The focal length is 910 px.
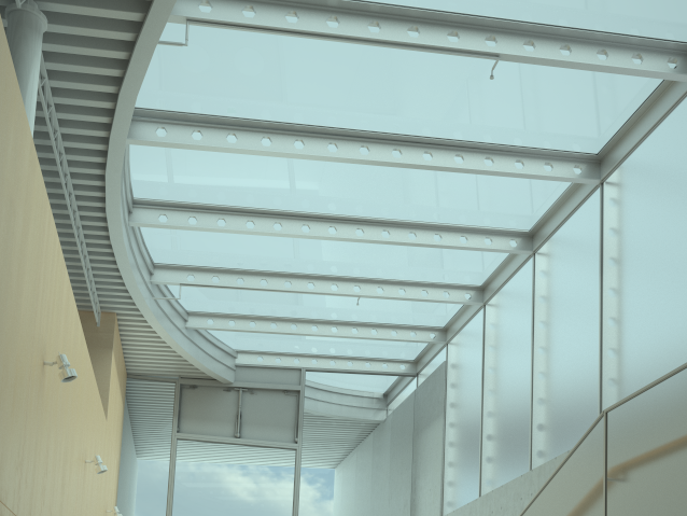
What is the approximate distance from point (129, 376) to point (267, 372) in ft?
7.16

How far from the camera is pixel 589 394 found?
8780mm

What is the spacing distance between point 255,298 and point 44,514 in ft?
22.0

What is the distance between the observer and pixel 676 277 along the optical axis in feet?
24.9

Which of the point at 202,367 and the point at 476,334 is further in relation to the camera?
the point at 202,367

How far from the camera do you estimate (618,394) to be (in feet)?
26.8

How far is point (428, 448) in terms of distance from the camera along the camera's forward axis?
46.4 ft

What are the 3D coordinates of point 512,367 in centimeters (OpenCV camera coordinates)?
(202, 127, 1107)

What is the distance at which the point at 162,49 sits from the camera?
7.89 meters

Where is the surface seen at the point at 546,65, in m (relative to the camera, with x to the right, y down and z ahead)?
(1.56, -1.40, 7.71)

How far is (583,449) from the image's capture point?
16.6ft

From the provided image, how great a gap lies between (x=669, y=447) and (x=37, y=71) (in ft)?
14.8

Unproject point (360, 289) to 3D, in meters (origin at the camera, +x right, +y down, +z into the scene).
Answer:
(0.22, 0.40, 12.30)

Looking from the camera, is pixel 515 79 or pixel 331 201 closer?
pixel 515 79

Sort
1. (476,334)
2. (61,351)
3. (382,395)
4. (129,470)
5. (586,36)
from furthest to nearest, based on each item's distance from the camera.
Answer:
(382,395) > (129,470) > (476,334) > (586,36) > (61,351)

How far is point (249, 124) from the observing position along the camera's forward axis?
29.1 feet

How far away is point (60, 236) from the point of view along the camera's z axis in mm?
9873

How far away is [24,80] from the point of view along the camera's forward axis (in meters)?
6.27

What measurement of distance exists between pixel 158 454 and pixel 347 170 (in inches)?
261

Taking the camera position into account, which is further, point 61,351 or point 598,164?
point 598,164

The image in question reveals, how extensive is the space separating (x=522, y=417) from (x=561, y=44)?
4266mm

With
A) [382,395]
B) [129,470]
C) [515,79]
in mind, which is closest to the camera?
[515,79]

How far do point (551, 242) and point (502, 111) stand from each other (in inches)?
88.2
